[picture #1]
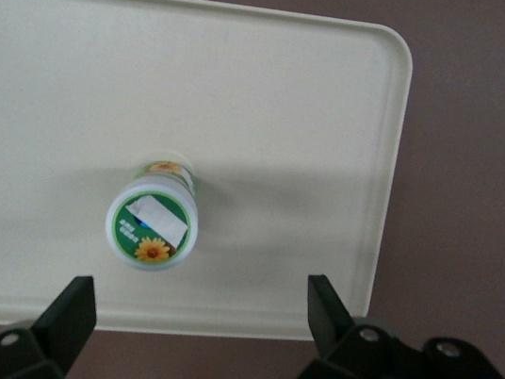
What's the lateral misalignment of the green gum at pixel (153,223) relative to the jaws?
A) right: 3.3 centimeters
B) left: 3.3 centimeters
B) left: 3.3 centimeters
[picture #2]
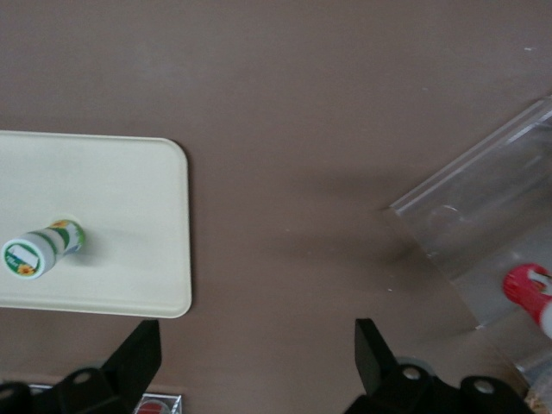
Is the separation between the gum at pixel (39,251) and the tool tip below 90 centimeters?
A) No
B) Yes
B) Yes
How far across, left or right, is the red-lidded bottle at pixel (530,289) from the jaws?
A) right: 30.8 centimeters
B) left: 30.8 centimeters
A) right: 30.8 centimeters
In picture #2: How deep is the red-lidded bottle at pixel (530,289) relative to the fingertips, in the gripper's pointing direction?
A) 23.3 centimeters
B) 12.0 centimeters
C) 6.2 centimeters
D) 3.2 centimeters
A) 23.3 centimeters
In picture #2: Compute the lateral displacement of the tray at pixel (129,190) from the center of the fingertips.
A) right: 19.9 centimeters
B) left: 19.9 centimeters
B) left: 19.9 centimeters
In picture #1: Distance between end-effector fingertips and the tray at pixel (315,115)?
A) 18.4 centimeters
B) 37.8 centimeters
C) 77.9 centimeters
A) 18.4 centimeters
